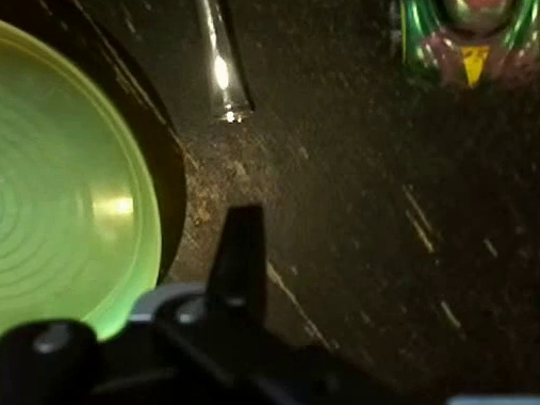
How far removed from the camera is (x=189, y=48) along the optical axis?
32.0 centimetres

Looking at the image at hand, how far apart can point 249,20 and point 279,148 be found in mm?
56

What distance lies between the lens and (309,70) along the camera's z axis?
0.315m

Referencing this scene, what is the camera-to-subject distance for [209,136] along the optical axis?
0.336 metres

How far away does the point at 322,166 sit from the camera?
332mm

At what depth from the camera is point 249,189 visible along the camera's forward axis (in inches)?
13.50

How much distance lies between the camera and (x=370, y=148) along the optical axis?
1.065 feet

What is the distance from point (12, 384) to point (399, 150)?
0.240 metres

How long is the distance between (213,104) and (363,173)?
7.0cm

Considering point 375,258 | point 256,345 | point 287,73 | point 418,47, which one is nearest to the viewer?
point 256,345

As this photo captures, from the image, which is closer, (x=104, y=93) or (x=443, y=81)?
(x=443, y=81)

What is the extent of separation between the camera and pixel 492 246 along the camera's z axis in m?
0.334

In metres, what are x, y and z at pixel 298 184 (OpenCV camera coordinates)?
(0.013, -0.008, 0.338)

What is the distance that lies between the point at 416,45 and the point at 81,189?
169mm

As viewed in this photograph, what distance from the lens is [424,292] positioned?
1.145 ft

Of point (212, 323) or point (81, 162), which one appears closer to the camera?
point (212, 323)

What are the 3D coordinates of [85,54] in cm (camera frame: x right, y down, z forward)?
(-7.7, -6.2, 33.1)

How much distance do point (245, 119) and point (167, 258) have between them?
0.258 ft

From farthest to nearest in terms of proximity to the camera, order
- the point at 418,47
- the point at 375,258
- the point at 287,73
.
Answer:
the point at 375,258, the point at 287,73, the point at 418,47

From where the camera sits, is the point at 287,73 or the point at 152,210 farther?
the point at 152,210

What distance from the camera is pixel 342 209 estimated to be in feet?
1.112

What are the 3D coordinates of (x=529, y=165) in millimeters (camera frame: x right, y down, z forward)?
(107, -15, 315)

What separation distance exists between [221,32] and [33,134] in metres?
0.099
